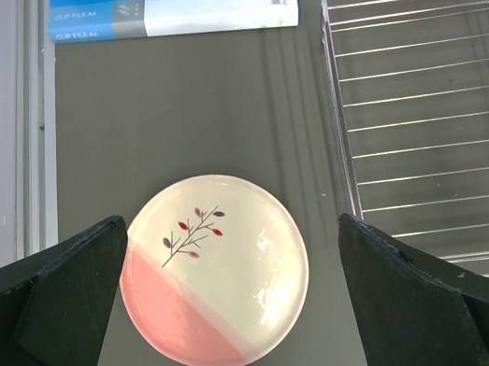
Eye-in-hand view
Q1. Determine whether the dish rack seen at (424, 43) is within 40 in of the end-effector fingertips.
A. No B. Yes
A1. B

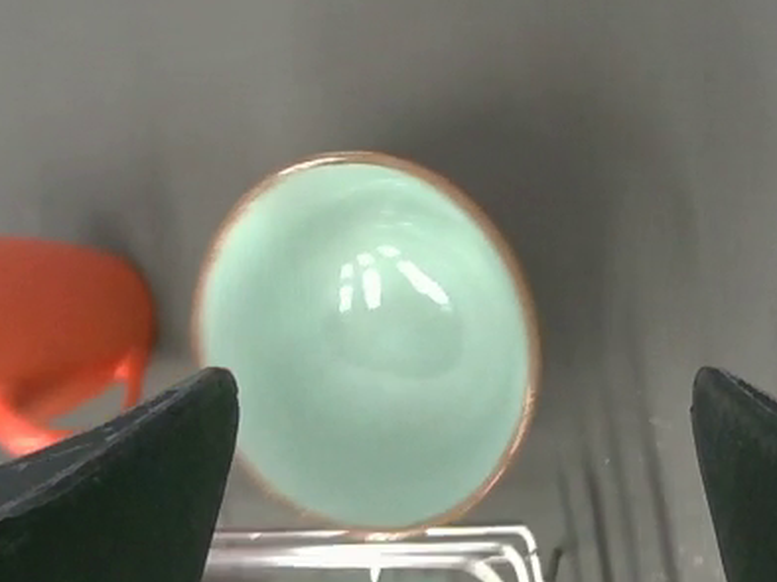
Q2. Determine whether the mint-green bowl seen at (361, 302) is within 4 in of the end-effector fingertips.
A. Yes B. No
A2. B

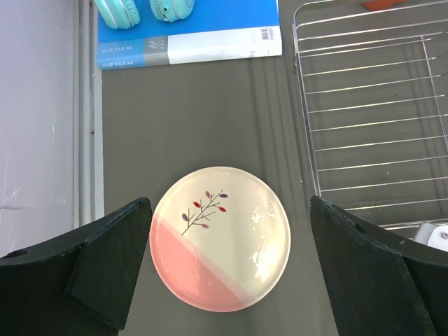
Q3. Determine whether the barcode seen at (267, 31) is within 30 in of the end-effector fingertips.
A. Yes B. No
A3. A

